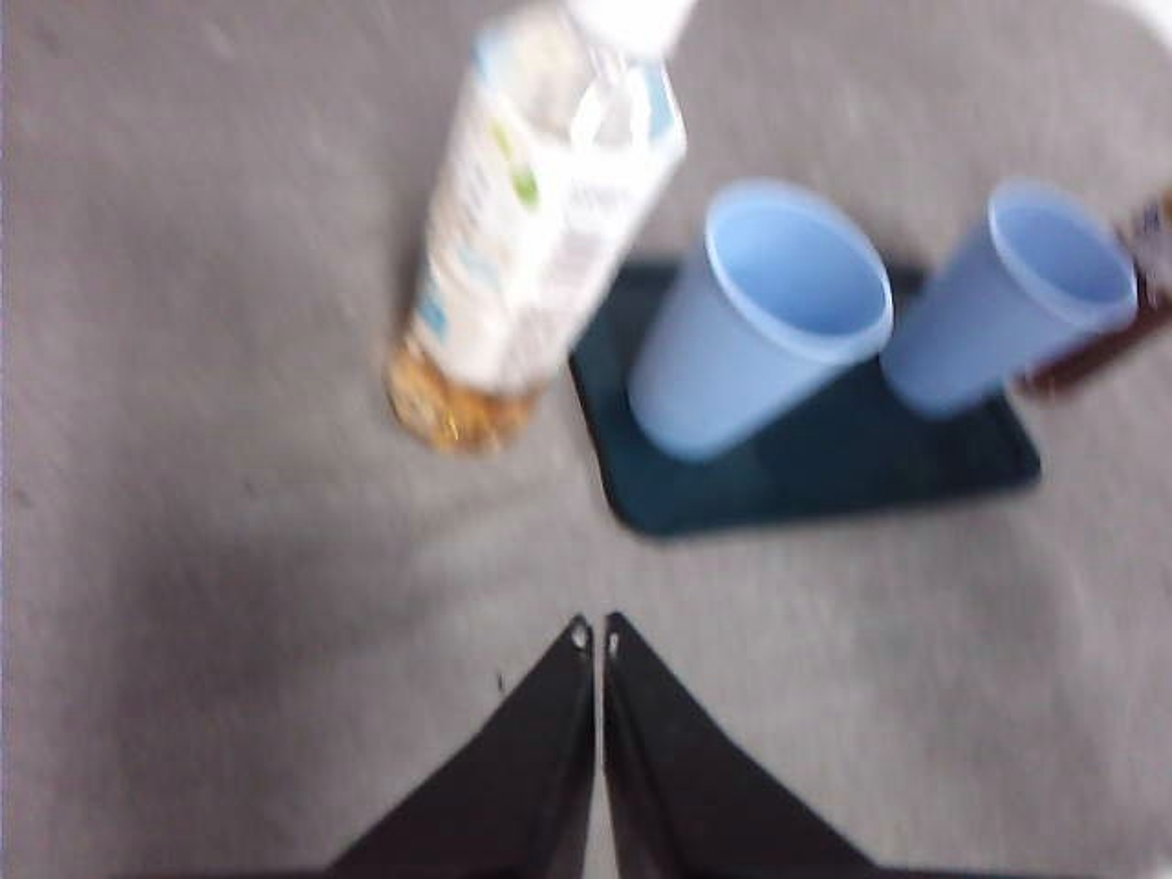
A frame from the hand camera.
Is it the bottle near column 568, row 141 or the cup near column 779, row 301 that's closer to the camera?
bottle

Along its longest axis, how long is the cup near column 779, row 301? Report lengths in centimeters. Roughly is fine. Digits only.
12

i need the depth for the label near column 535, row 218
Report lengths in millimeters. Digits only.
251

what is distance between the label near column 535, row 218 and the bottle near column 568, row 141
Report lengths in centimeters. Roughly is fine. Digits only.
3

